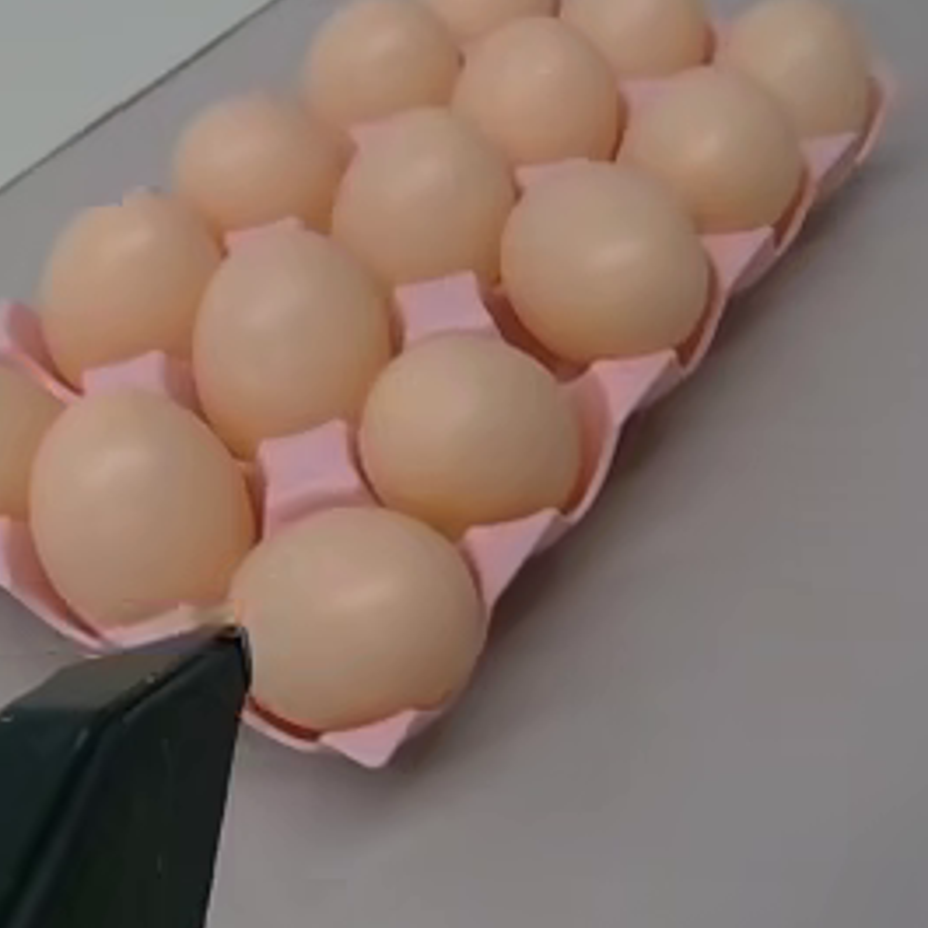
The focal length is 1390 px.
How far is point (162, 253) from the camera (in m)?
0.270
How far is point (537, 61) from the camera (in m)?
0.302
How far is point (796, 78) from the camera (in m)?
0.310
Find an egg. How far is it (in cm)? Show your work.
Pixel: (138, 509)
Endpoints: (112, 393), (164, 611)
Size in the image = sqrt((164 - 112)^2 + (611 - 393)^2) = 224 px
Physical size ≈ 4.0 cm
Distance = focal length * physical size / size in the image = 1390 * 4.0 / 224 = 24.8 cm
